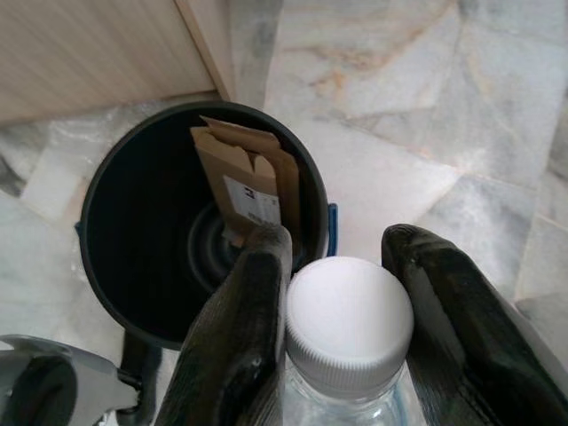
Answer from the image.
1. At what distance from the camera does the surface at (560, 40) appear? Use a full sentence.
In this image, the depth of the surface at (560, 40) is roughly 725 millimeters.
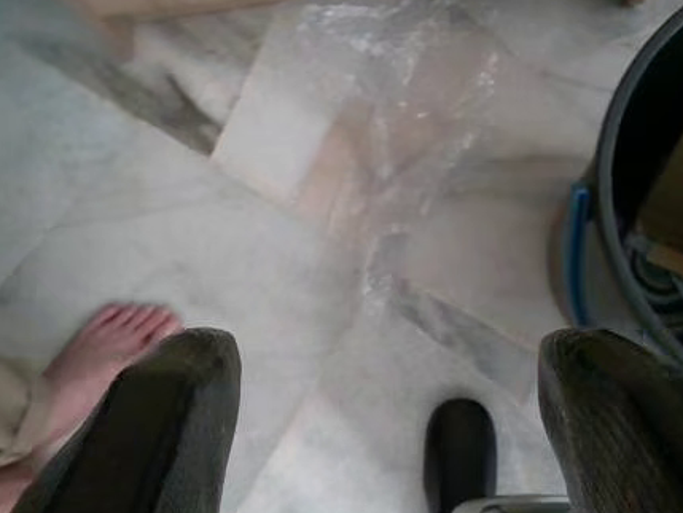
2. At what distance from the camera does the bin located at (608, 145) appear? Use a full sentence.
In this image, the depth of the bin located at (608, 145) is roughly 393 millimeters.
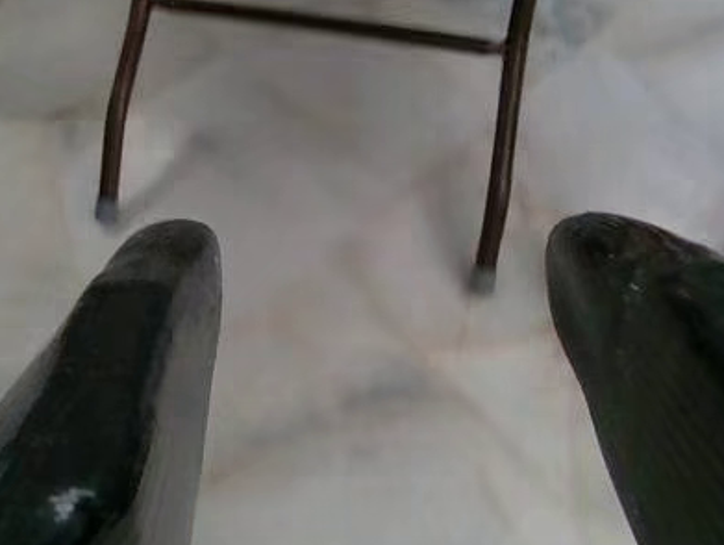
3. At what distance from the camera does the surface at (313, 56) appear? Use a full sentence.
In this image, the depth of the surface at (313, 56) is roughly 872 millimeters.
